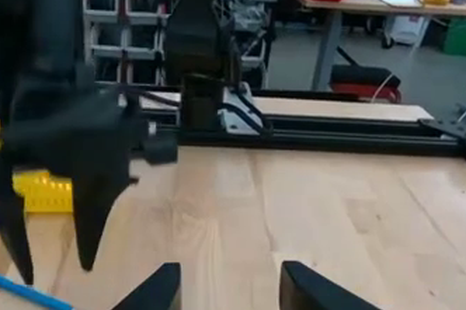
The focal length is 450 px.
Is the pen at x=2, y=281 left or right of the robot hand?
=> left
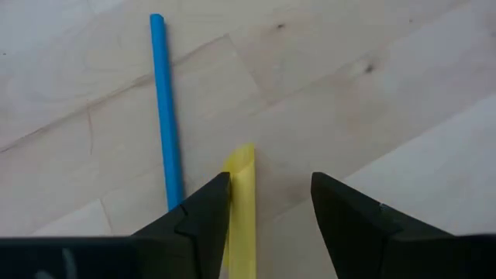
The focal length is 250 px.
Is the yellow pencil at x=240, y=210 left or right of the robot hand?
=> left
